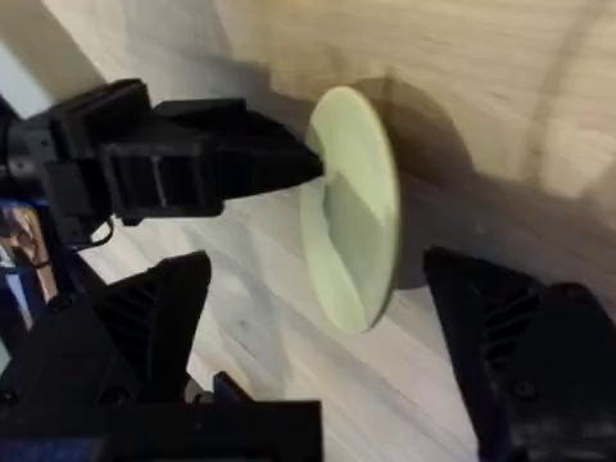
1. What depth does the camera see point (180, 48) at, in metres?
0.323 m
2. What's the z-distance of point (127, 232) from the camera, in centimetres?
53.1 cm
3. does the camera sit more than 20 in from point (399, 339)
nope
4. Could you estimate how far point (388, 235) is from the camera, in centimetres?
17.8 cm
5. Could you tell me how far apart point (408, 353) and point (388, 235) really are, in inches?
4.6 in
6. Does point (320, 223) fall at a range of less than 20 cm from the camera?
nope
